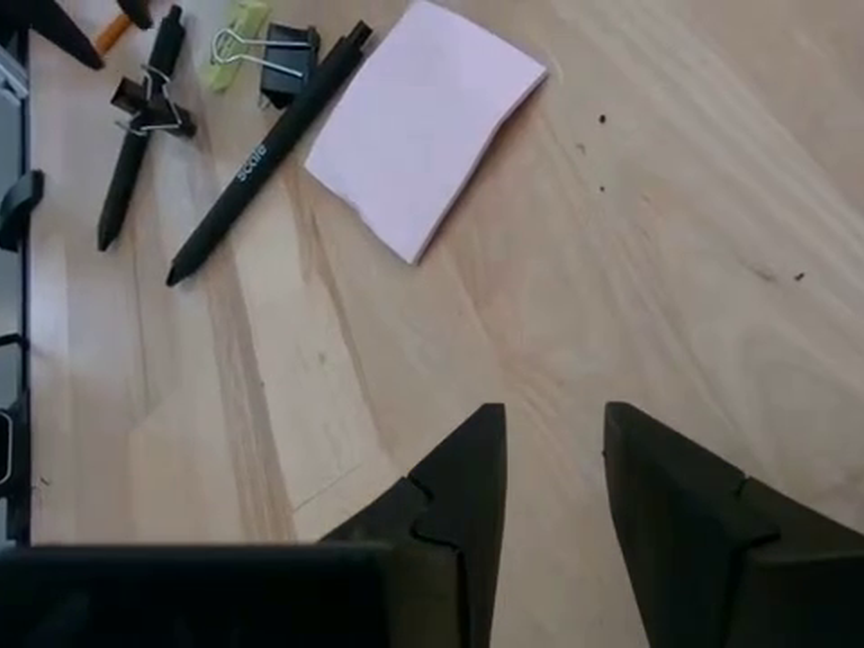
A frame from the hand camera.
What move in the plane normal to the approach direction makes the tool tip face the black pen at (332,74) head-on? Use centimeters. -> left: 8 and up: 7
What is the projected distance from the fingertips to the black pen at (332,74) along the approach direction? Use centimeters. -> 16
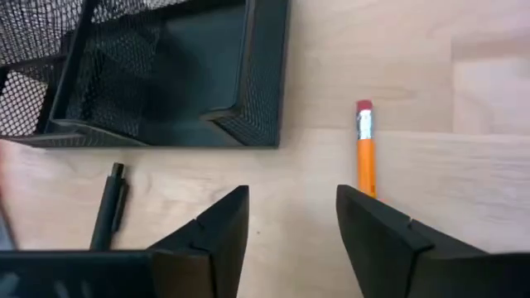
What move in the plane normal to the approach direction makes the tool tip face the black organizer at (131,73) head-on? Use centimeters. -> left: 10 and up: 4
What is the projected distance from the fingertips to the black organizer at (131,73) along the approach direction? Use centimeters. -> 9
